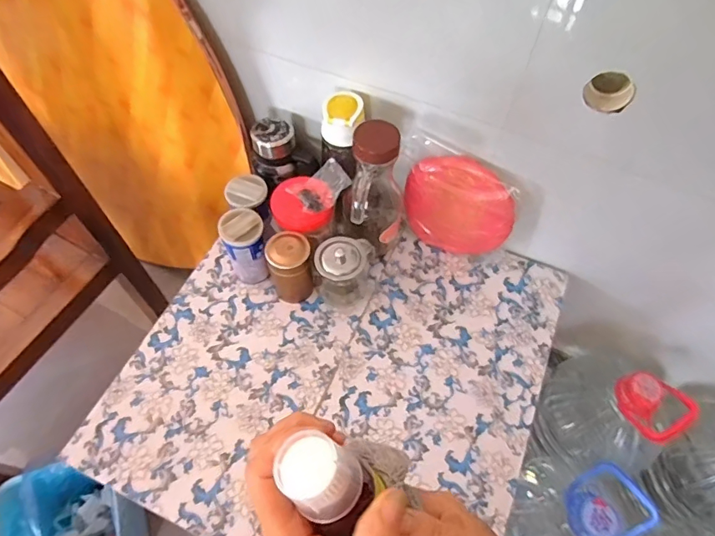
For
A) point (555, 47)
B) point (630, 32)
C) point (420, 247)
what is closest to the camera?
point (630, 32)

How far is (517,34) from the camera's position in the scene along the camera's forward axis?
55.6cm

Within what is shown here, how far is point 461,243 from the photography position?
808 mm

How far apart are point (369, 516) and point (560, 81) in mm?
587

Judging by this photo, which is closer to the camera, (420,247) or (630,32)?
(630,32)

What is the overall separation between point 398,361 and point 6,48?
911 millimetres

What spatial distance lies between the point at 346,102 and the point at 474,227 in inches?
10.92

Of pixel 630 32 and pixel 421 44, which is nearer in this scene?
pixel 630 32

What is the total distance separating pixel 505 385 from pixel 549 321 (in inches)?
5.36

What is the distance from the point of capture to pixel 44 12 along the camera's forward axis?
77.2 centimetres

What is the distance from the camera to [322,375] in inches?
28.62

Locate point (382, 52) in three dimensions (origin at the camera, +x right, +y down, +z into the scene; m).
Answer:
(0.035, -0.298, 0.666)

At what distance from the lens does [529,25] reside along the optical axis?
1.767 feet

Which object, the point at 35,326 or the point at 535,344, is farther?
the point at 35,326

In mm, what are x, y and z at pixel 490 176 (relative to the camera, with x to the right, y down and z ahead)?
(193, -133, 701)

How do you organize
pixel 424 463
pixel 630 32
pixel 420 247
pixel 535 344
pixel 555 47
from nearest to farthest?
pixel 630 32 < pixel 555 47 < pixel 424 463 < pixel 535 344 < pixel 420 247

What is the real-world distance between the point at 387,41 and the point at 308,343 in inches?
17.82

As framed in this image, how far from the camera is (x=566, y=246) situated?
792mm

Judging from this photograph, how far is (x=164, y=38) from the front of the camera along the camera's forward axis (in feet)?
2.35

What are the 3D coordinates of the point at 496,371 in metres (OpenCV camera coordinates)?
(0.212, 0.157, 0.734)

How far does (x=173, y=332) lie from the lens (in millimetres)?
760

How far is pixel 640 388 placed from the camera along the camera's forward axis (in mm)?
799

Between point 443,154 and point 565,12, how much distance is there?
0.23 meters
